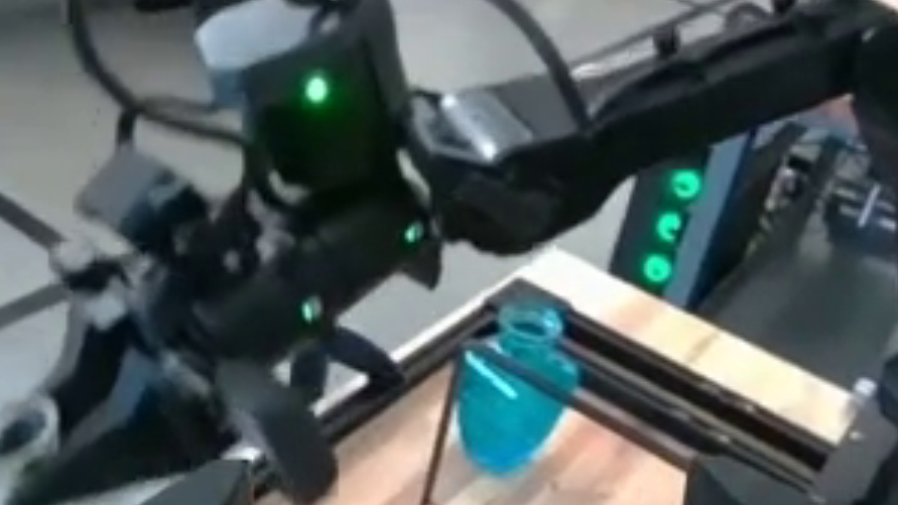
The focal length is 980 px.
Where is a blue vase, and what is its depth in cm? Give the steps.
Pixel: (503, 412)
Opposite edges: (475, 459), (551, 308)
Size in the image = sqrt((551 - 475)^2 + (459 - 308)^2) = 169 px
Actual size ≈ 13.0 cm
Distance from the camera = focal length * actual size / size in the image = 980 * 13.0 / 169 = 75.4 cm
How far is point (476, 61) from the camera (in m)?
3.91
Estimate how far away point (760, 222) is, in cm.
251.9
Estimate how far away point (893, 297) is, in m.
2.53
